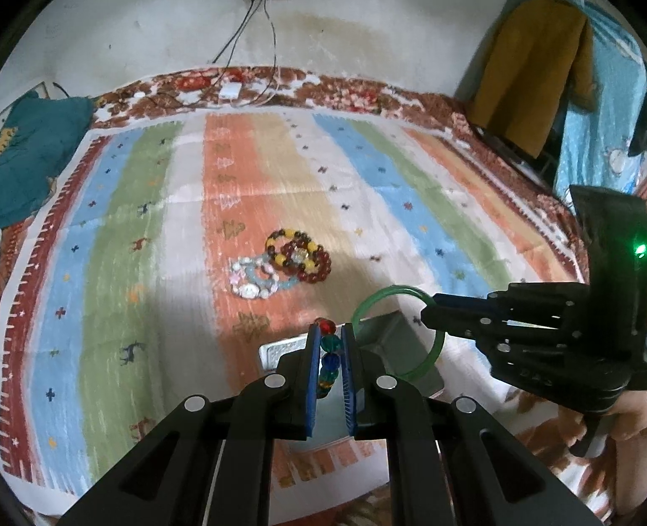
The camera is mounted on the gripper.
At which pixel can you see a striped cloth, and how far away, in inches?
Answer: (157,203), 14.0 in
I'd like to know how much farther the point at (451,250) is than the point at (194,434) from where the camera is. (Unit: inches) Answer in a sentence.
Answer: The additional distance from the camera to the point at (451,250), beyond the point at (194,434), is 15.0 in.
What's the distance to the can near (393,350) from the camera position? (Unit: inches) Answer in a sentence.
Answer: No can in view, so I can't say.
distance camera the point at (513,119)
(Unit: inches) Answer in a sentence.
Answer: The range from the camera to the point at (513,119) is 32.7 in.
